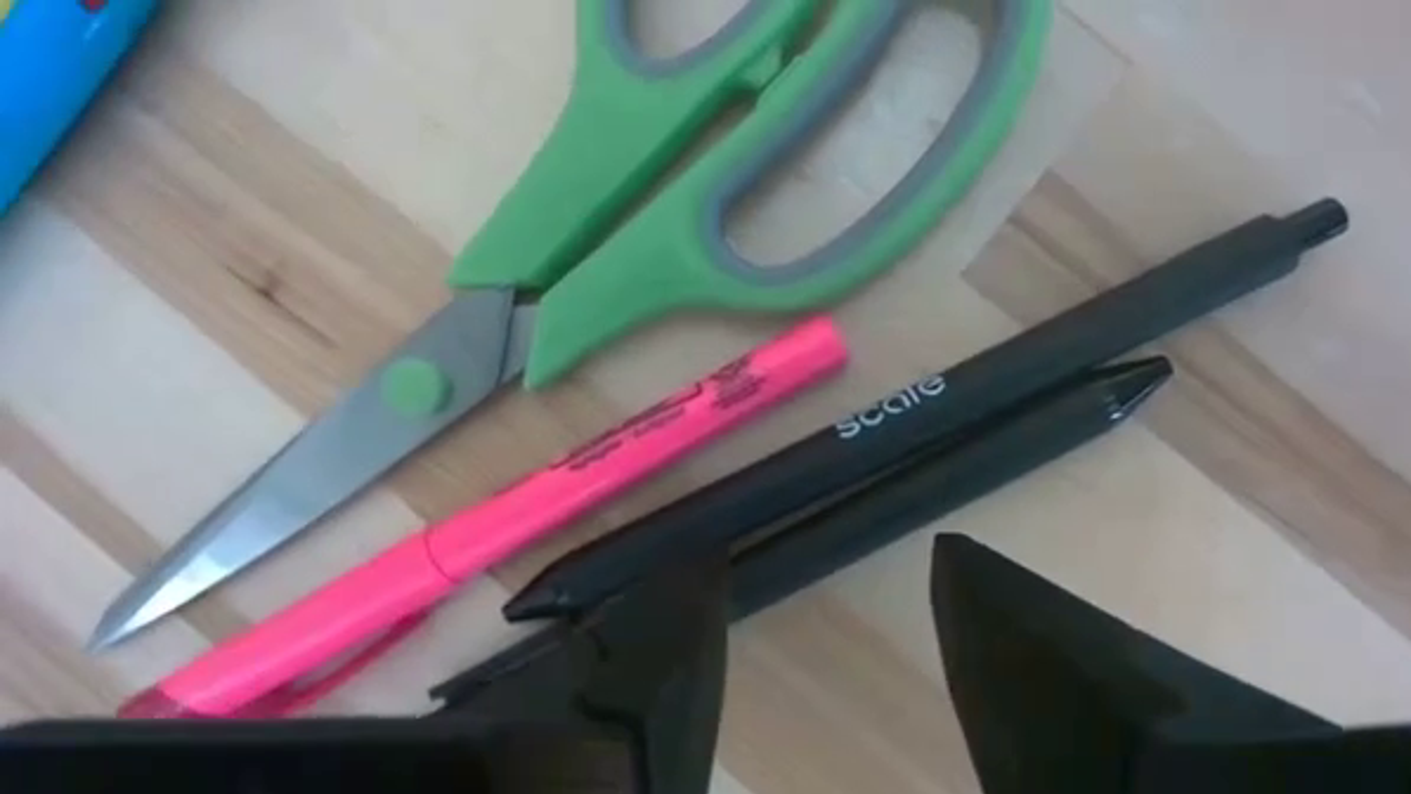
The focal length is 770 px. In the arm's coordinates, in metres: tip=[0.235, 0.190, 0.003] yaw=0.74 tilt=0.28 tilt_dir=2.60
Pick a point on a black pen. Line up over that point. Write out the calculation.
Black pen: at (948, 405)
Where the gripper would land: (832, 540)
Offset right in the image ≈ 0.017 m
Offset up in the image ≈ 0.022 m
Image right, in the arm's axes = (cos(yaw), sin(yaw)) = (cos(0.74), sin(0.74)) = (0.738, 0.674)
Image up, in the arm's axes = (-sin(yaw), cos(yaw)) = (-0.674, 0.738)
Move = offset right × image right + offset up × image up = 0.017 × (0.738, 0.674) + 0.022 × (-0.674, 0.738) = (-0.002, 0.028) m
New position = tip + move = (0.235, 0.190) + (-0.002, 0.028) = (0.233, 0.218) m
Distance to move = √((-0.002)² + 0.028²) = 0.028 m
Lined up before moving (within 0.02 m)? 0.028 ≥ 0.02, so no
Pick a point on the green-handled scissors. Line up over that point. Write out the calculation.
Green-handled scissors: at (707, 164)
Where the gripper would land: (832, 540)
Offset right in the image ≈ -0.020 m
Offset up in the image ≈ 0.059 m
Image right, in the arm's axes = (cos(yaw), sin(yaw)) = (cos(0.74), sin(0.74)) = (0.738, 0.674)
Image up, in the arm's axes = (-sin(yaw), cos(yaw)) = (-0.674, 0.738)
Move = offset right × image right + offset up × image up = -0.020 × (0.738, 0.674) + 0.059 × (-0.674, 0.738) = (-0.055, 0.030) m
New position = tip + move = (0.235, 0.190) + (-0.055, 0.030) = (0.180, 0.220) m
Distance to move = √((-0.055)² + 0.030²) = 0.063 m
Lined up before moving (within 0.02 m)? 0.063 ≥ 0.02, so no
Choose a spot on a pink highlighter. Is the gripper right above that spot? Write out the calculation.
Pink highlighter: at (544, 511)
Where the gripper would land: (832, 540)
Offset right in the image ≈ -0.046 m
Offset up in the image ≈ 0.004 m
Image right, in the arm's axes = (cos(yaw), sin(yaw)) = (cos(0.74), sin(0.74)) = (0.738, 0.674)
Image up, in the arm's axes = (-sin(yaw), cos(yaw)) = (-0.674, 0.738)
Move = offset right × image right + offset up × image up = -0.046 × (0.738, 0.674) + 0.004 × (-0.674, 0.738) = (-0.037, -0.028) m
New position = tip + move = (0.235, 0.190) + (-0.037, -0.028) = (0.198, 0.162) m
Distance to move = √((-0.037)² + (-0.028)²) = 0.046 m
Lined up (within 0.02 m)? 0.046 ≥ 0.02, so no
